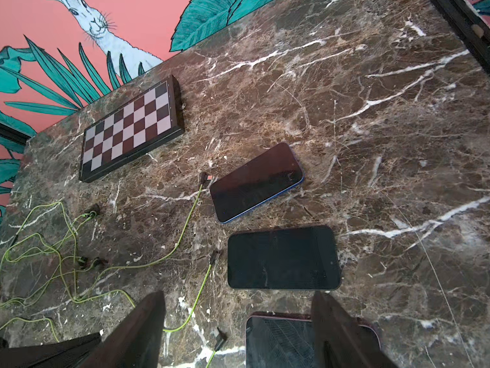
**What's the lateral misalignment of the checkerboard at pixel (145, 123) relative to the jaws? Give it in mm. Roughly is fine.**
left by 198 millimeters

**Give the lateral move that would center the gripper on the black phone at pixel (286, 258). Give it in mm. Roughly is fine.**
right by 65 millimeters

**Determine the axial distance between the fingertips and the black phone at pixel (286, 258). Give it in mm. Roughly is fine.**
148 millimeters

**From the fingertips, how far forward (along the gripper axis) is the checkerboard at pixel (145, 123)? Give it in mm. Roughly is fine.**
403 millimeters

